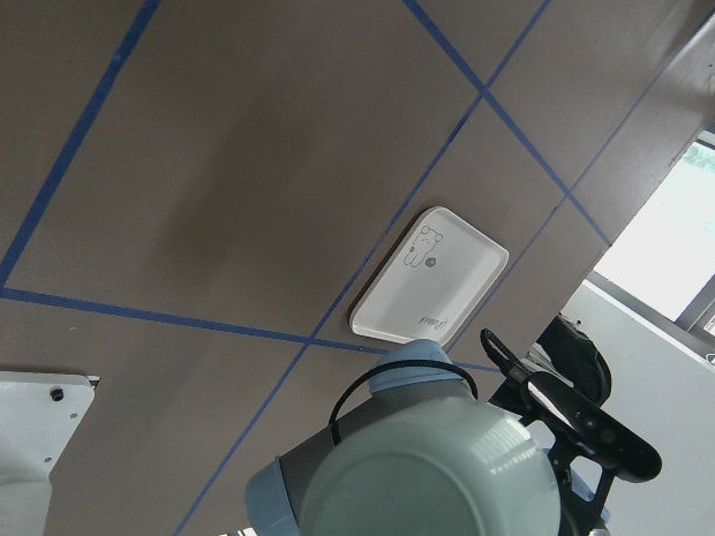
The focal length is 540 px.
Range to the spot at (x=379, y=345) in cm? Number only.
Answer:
87.5
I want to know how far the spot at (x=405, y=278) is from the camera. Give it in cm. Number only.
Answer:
80.2
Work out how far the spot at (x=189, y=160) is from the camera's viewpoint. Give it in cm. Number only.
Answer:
47.2
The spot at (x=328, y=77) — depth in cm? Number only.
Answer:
51.3
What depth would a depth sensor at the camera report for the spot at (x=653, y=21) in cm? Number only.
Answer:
82.0
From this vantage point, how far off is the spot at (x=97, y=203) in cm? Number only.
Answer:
44.2
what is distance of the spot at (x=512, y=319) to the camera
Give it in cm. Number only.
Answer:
117.5
